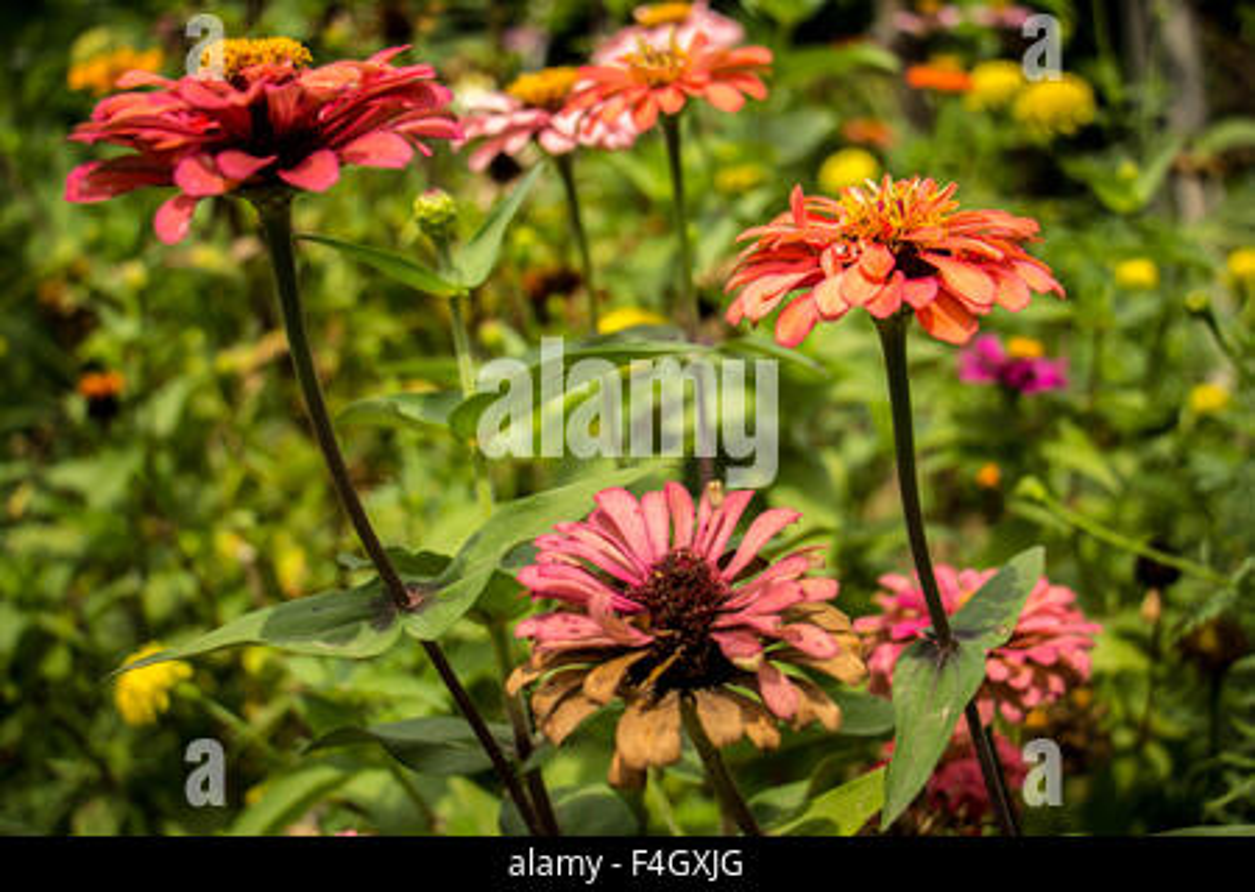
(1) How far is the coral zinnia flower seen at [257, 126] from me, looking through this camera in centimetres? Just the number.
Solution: 33.4
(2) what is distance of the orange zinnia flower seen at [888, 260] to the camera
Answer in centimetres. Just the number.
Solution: 33.6
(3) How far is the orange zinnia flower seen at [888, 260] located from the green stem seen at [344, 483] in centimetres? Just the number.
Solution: 12.3
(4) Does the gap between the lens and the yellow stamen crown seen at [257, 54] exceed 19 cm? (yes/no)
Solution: yes
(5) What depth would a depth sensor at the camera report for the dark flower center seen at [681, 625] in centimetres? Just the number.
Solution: 35.0
